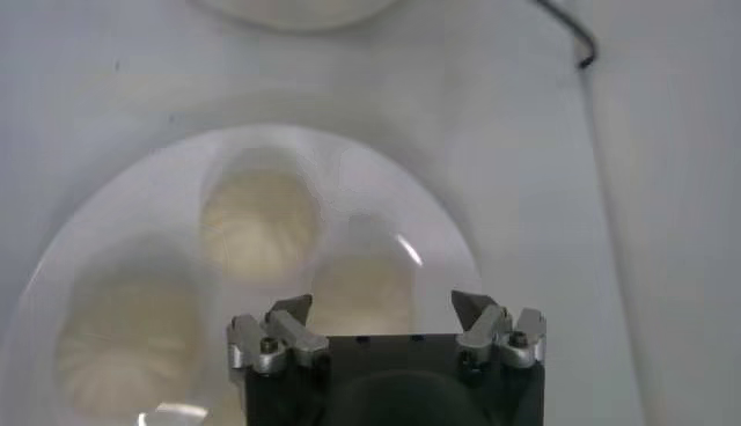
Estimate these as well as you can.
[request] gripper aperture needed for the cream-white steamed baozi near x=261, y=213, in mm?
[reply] About 84 mm, judging by the image.
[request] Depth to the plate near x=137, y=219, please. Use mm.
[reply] I'd estimate 263 mm.
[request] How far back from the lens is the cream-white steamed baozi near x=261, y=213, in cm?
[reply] It's roughly 29.2 cm from the lens.
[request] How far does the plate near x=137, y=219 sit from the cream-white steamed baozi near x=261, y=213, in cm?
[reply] Close to 8.3 cm.
